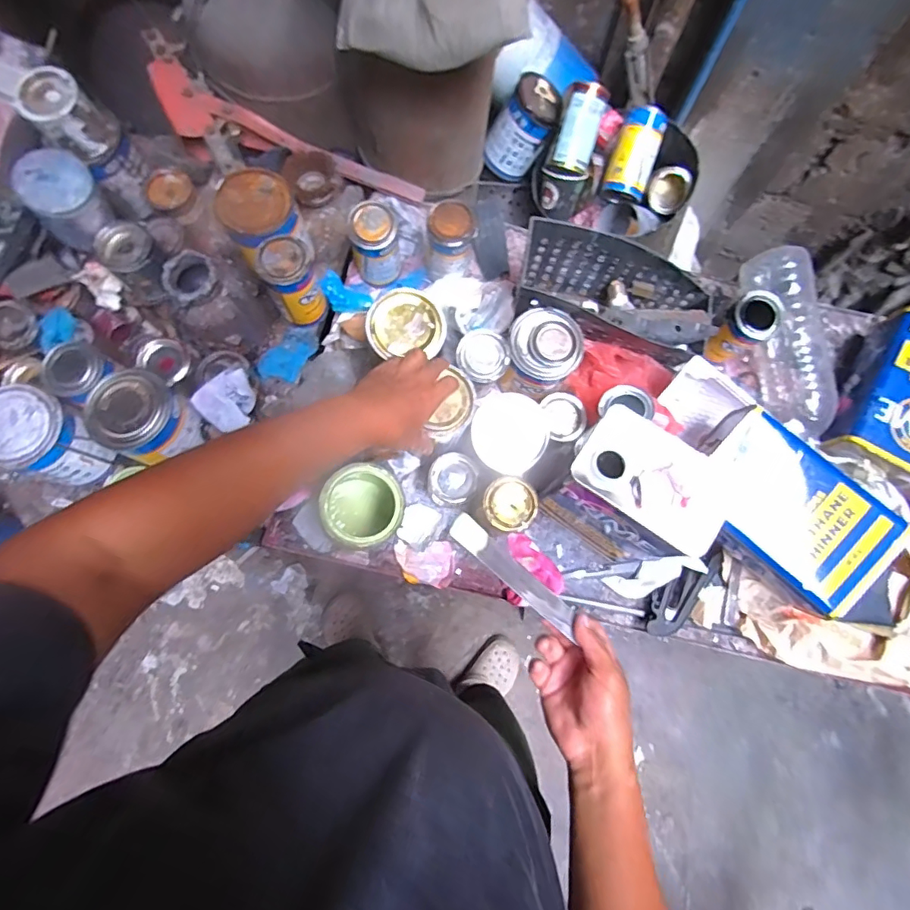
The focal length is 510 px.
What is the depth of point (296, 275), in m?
0.699
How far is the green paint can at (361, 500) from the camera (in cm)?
68.8
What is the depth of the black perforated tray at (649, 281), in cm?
77.2
